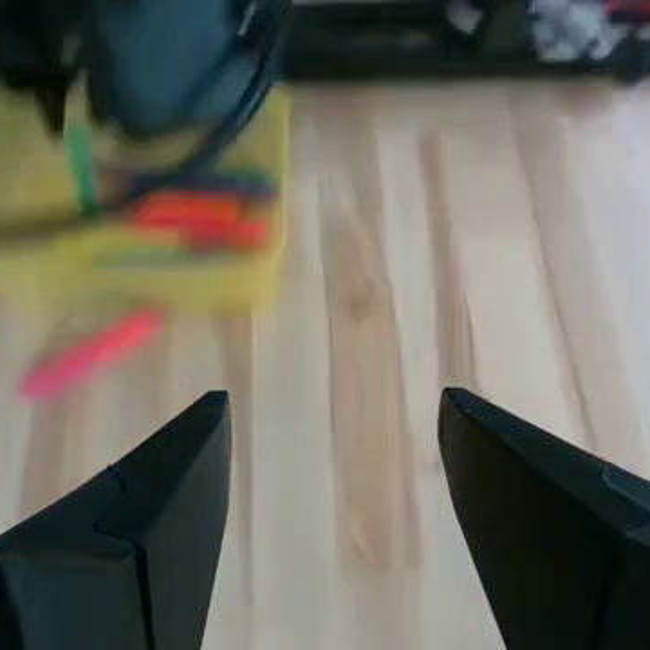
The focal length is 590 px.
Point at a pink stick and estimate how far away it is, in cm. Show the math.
Pixel: (92, 354)
Edges: (23, 391), (161, 317)
Span in the image = sqrt((161 - 23)^2 + (391 - 317)^2) = 157 px
Real span ≈ 9.1 cm
Distance = focal length * real span / span in the image = 590 * 9.1 / 157 = 34.2 cm
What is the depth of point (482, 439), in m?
0.09
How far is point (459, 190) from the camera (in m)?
0.40
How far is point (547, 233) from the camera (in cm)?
38.0
